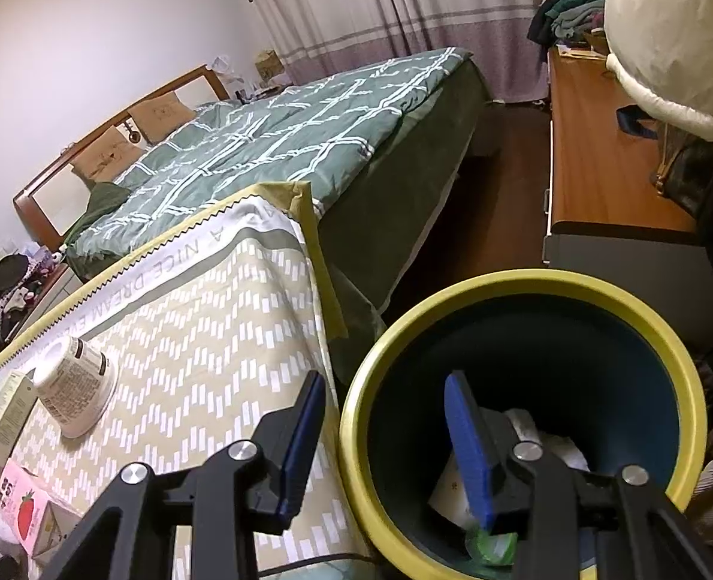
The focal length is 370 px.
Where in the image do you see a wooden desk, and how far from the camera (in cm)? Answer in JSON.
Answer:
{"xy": [598, 180], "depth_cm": 52.0}

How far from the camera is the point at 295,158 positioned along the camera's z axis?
1.017 m

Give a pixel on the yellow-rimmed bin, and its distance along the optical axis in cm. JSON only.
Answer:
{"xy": [508, 282], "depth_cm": 26.6}

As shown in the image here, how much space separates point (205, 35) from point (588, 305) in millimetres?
3547

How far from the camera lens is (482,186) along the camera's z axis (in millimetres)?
1730

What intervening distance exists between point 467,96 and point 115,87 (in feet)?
8.015

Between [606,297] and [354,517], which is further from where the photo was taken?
[606,297]

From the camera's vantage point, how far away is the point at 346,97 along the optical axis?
1441 mm

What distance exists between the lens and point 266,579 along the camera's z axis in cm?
12.5

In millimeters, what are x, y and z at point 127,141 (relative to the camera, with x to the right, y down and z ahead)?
(-1597, -1013, 2029)

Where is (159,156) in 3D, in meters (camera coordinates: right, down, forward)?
(-1.256, -0.834, 1.974)

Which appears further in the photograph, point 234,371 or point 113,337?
point 113,337

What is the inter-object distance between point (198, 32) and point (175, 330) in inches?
132.89

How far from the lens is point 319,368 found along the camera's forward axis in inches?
10.40

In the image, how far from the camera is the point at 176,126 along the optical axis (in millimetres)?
2245

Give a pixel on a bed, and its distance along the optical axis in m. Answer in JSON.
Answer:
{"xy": [292, 132], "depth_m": 1.275}

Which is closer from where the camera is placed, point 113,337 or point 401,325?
point 401,325

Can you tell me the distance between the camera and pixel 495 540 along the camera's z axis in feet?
0.803

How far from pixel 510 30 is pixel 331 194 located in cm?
233.2

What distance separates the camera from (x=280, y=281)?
31.8 cm
